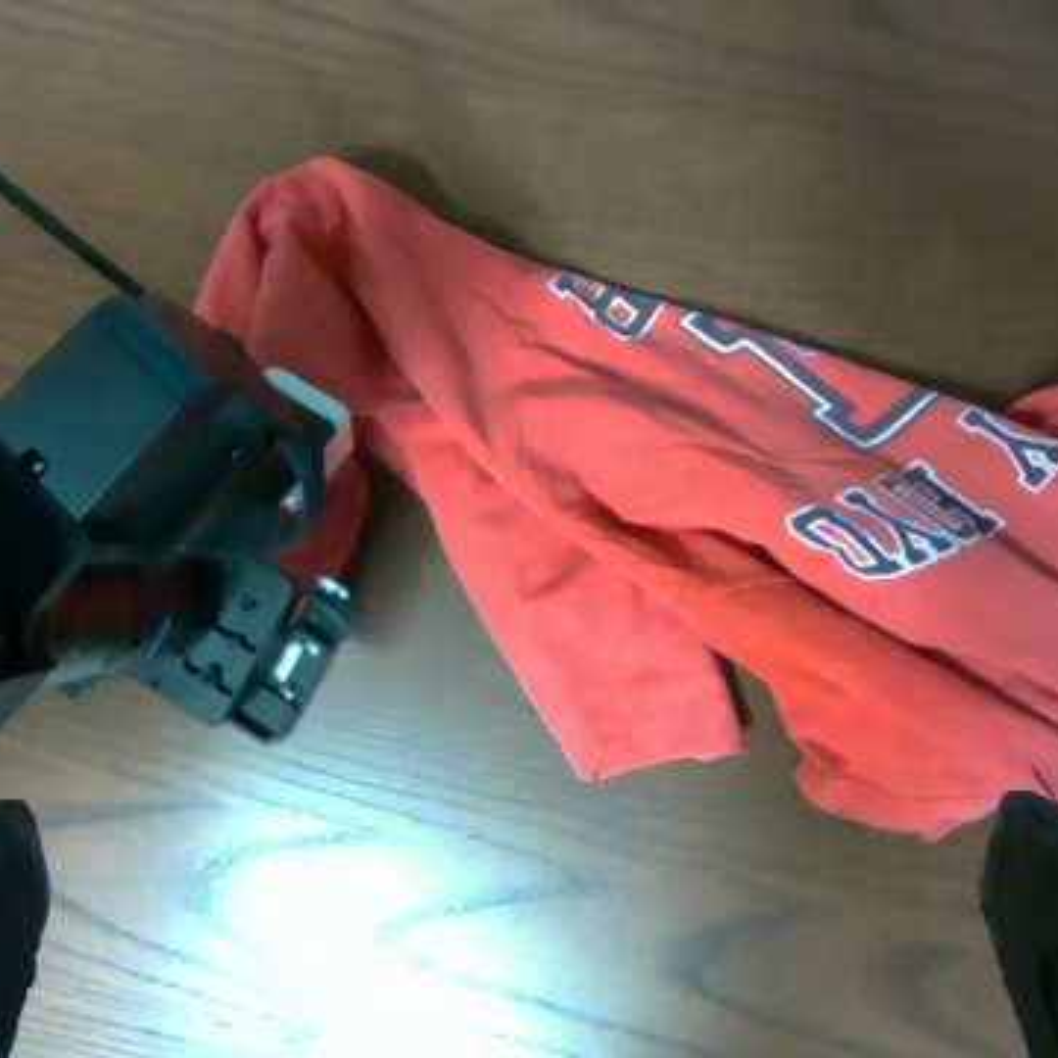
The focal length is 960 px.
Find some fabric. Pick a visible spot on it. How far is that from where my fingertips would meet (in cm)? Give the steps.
Where the fingertips would meet: at (503, 874), depth ≈ 9.5 cm
Fabric: at (980, 577), depth ≈ 38.3 cm
Forward = object depth - fingertip depth = 38.3 - 9.5 = 28.8 cm
Right of the fingertips ≈ 19.1 cm
Down from the fingertips ≈ -1.3 cm
Straight-line distance = sqrt(forward^2 + right^2 + down^2) = sqrt(28.8^2 + 19.1^2 + (-1.3)^2) = 34.6 cm
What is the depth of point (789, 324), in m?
0.456
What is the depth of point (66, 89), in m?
0.497
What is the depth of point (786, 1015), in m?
0.432
